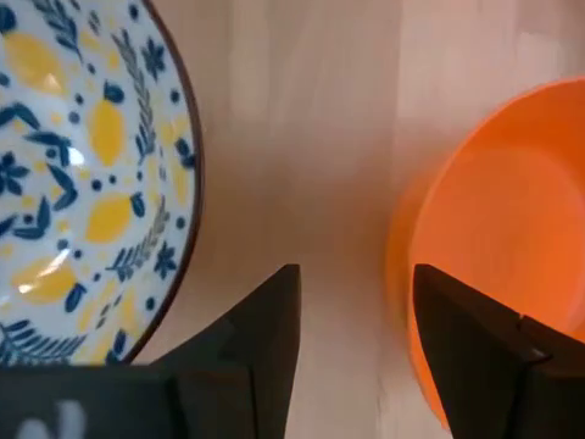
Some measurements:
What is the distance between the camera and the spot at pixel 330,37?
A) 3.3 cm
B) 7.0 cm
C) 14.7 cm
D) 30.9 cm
C)

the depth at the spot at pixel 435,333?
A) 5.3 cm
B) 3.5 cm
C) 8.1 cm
C)

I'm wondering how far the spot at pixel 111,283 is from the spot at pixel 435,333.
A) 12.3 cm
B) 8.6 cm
B)

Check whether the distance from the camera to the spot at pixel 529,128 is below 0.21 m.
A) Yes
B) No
A)

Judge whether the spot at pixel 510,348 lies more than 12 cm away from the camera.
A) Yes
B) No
B)

